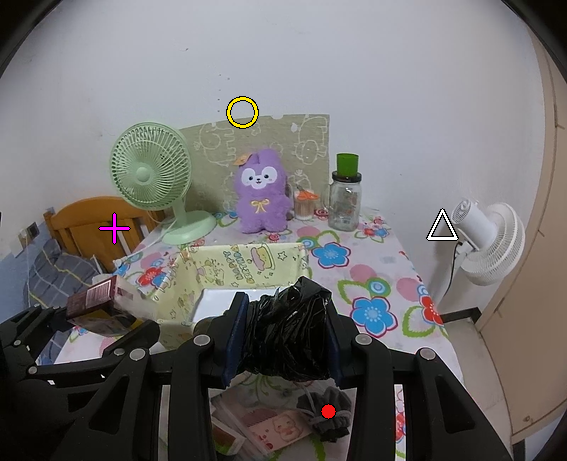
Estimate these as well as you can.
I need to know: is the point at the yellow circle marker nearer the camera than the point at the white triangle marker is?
yes

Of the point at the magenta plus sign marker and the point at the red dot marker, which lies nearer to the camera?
the point at the red dot marker

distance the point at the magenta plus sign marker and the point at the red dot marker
around 97.8cm

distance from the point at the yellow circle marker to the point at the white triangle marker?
around 76.7cm

